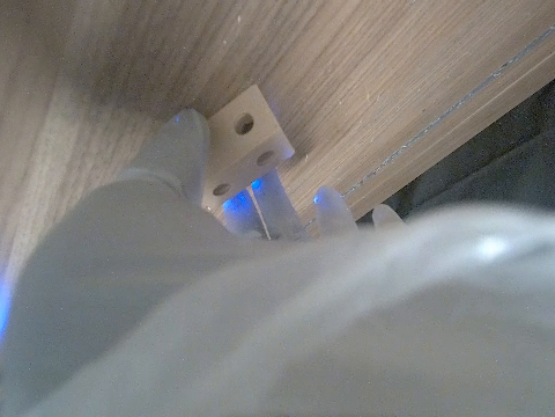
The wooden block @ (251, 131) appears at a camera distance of 130 mm.
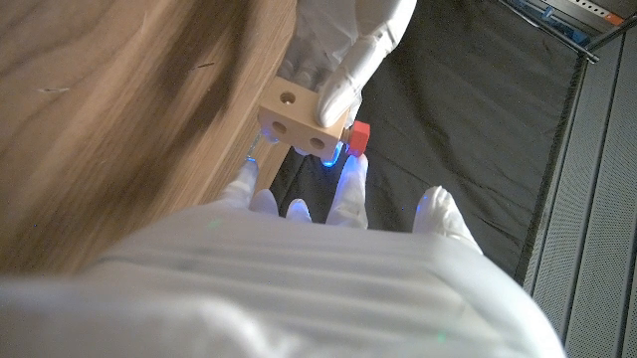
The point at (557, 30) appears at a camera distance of 829 mm.
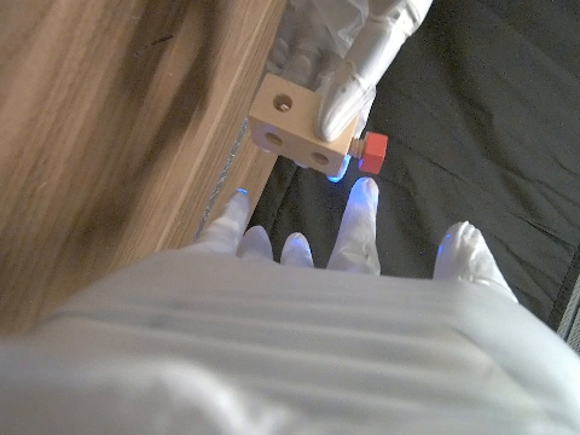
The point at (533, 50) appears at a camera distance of 615 mm.
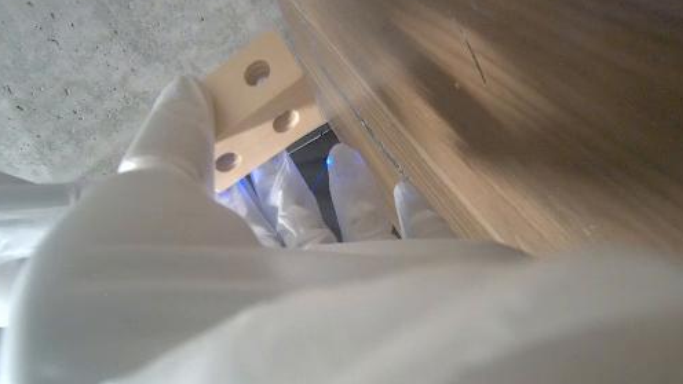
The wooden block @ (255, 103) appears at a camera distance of 125 mm.
